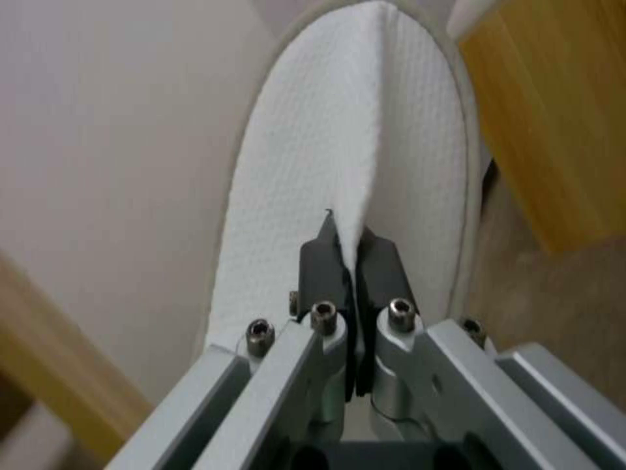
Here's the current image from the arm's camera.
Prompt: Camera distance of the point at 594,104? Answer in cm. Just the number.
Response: 49.3

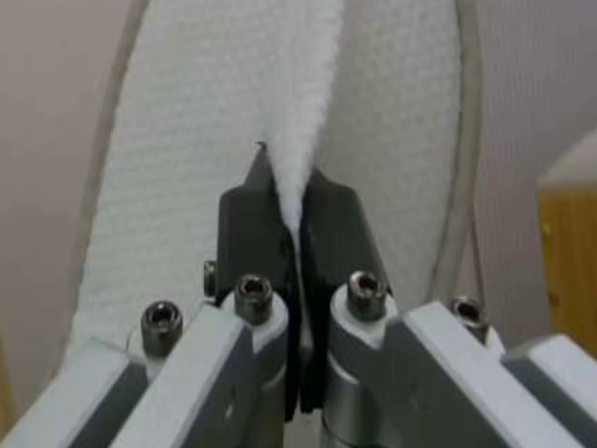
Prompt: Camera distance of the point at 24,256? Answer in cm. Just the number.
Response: 99.3

